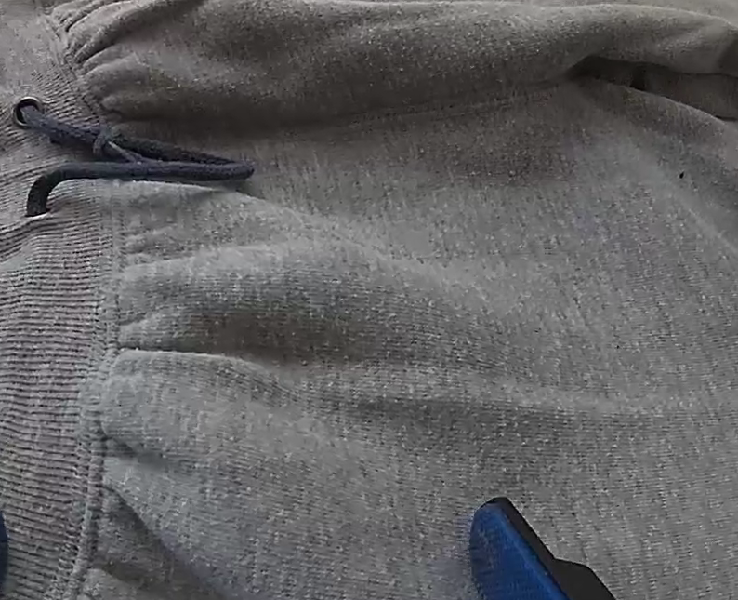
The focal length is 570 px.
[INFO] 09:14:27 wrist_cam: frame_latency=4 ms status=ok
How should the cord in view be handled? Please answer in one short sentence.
The cord should be moved gently so that it does not snag or get pulled out of its eyelets.
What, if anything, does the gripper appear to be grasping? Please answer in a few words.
Nothing visibly grasped
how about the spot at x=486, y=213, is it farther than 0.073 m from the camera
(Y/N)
Y
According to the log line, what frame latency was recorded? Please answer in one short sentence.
The recorded frame latency was 4 ms.
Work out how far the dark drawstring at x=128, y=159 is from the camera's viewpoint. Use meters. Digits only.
0.155
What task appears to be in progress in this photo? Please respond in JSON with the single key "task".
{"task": "handling a garment, possibly to fold or arrange it"}
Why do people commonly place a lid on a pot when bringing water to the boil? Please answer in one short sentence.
A lid keeps the heat in, so the water boils sooner.
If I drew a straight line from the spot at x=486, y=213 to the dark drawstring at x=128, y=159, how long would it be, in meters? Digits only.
0.107
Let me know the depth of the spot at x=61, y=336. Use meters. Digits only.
0.117
